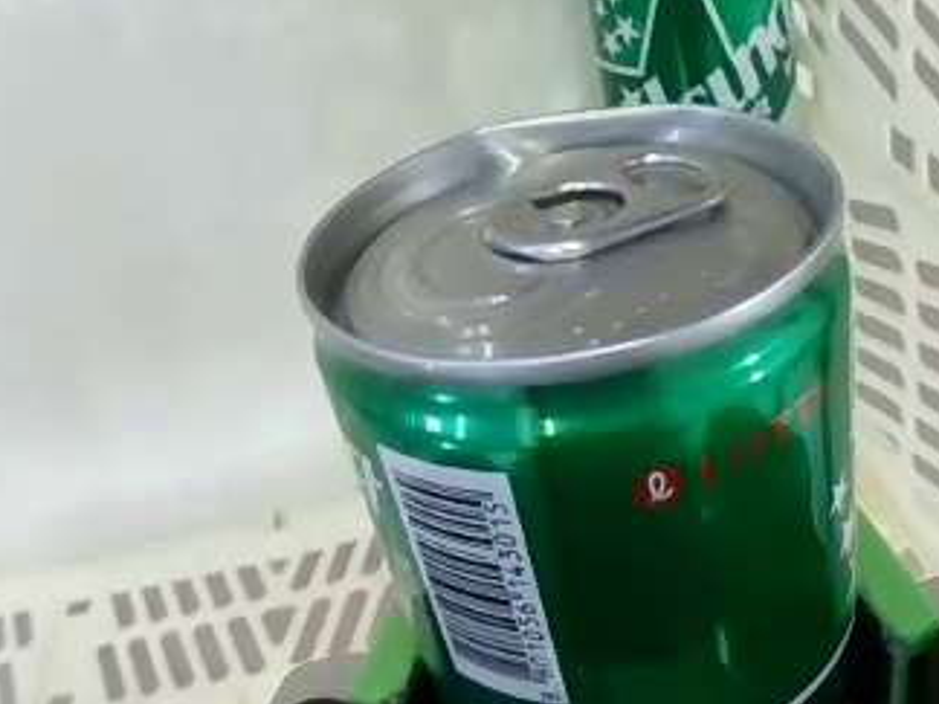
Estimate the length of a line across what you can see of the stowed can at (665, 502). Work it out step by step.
Physical size ≈ 4.9 cm
Edges: (382, 529), (849, 485)
Size in the image = √((849 − 382)² + (529 − 485)²) = 469 px
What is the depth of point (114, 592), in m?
0.314
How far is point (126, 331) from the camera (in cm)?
29.7
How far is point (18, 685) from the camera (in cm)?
28.1
